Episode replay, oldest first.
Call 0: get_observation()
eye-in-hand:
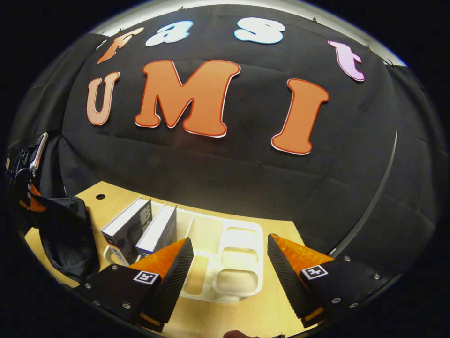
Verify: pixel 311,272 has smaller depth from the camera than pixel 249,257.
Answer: yes
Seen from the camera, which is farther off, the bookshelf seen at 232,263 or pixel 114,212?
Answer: pixel 114,212
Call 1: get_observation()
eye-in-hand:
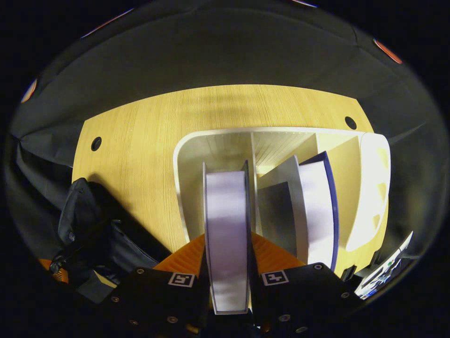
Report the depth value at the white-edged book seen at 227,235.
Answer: around 11.3 cm
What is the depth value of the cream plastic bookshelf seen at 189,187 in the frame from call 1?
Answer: around 19.3 cm
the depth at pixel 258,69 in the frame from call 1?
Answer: around 30.2 cm
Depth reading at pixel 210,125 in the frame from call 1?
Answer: around 35.7 cm
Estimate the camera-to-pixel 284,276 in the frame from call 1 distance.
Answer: around 5.9 cm
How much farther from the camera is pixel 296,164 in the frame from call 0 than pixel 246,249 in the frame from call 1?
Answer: 42.9 cm
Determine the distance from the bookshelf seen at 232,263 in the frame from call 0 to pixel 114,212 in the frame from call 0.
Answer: around 54.3 cm
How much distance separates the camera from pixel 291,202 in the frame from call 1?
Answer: around 12.6 cm
